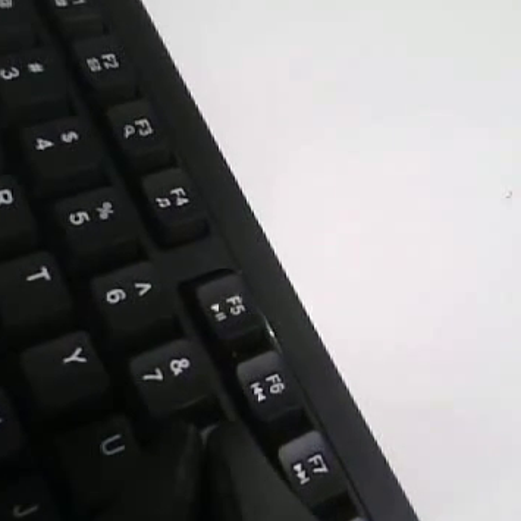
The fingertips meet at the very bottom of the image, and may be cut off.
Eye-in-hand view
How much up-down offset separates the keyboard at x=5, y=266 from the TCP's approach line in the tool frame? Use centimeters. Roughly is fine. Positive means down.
-3

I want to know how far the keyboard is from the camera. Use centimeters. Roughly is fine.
15

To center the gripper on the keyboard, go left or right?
left

